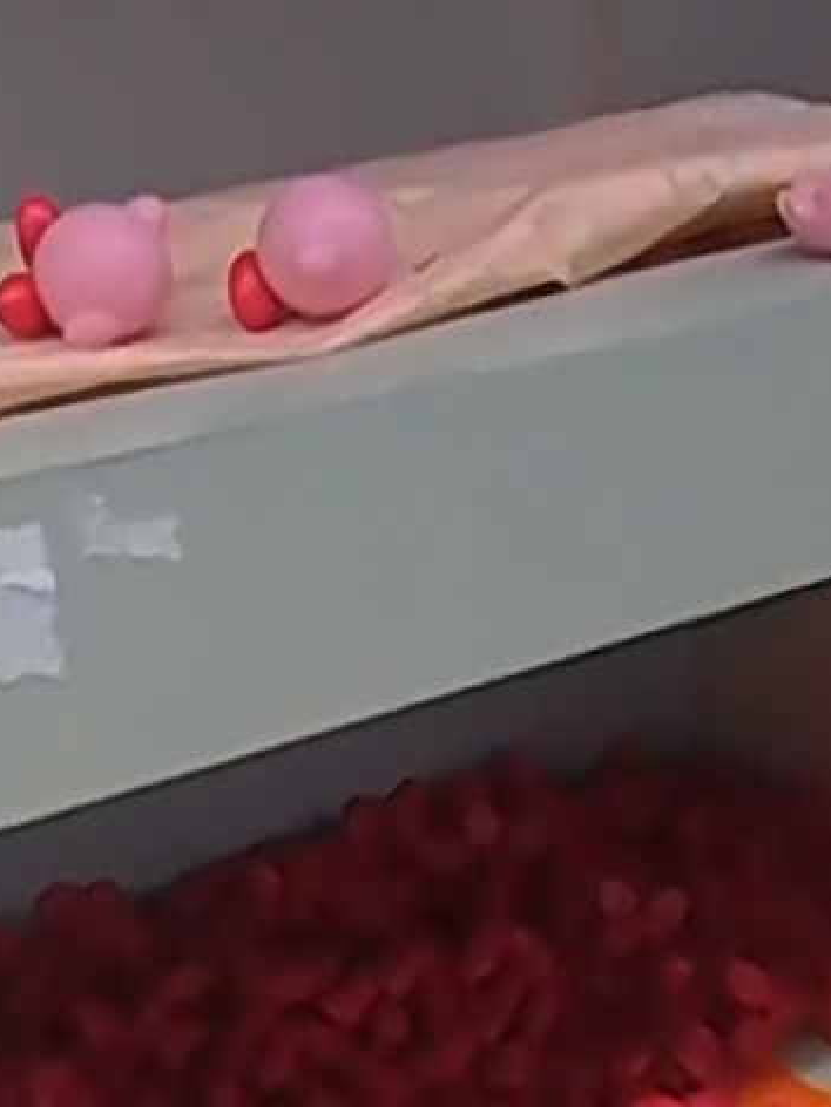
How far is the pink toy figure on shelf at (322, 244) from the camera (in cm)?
38.8
